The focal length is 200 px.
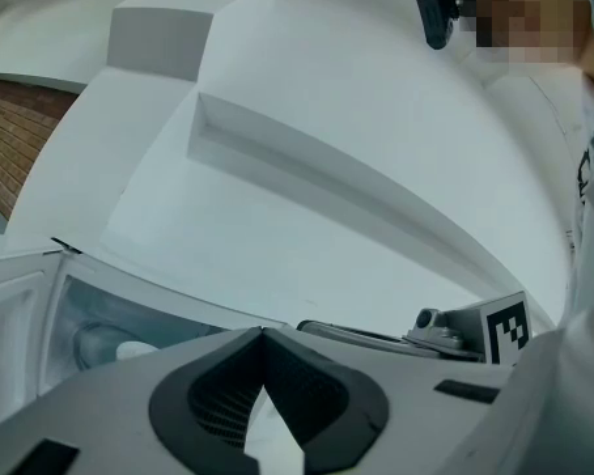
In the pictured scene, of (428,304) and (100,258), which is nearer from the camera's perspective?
(100,258)

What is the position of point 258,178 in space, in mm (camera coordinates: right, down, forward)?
(-125, -195, 623)

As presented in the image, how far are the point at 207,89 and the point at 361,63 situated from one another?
64.2 cm

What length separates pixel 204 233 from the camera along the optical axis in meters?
0.555

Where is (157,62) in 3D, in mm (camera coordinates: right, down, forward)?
(-387, -515, 359)

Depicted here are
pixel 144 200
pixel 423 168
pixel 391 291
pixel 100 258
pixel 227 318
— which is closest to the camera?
pixel 100 258

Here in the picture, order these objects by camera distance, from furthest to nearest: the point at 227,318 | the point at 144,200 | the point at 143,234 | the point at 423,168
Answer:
the point at 423,168 > the point at 143,234 > the point at 144,200 > the point at 227,318

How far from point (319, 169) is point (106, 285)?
2.173ft

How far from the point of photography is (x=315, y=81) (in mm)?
557

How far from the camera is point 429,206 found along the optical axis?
63.4 cm

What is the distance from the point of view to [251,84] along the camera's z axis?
0.490m

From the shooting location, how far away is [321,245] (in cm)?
66.0

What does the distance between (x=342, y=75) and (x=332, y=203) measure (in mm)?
484

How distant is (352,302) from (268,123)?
2.100ft

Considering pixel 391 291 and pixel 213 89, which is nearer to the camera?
pixel 213 89

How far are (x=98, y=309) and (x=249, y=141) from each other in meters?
0.669

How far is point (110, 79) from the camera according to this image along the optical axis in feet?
1.101

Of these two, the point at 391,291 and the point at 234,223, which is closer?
the point at 234,223

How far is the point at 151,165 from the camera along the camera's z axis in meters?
0.395

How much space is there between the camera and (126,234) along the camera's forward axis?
1.315 feet

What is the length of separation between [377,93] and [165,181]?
0.816m

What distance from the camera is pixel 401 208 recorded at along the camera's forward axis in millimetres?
728

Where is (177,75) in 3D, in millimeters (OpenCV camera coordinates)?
(-326, -466, 392)
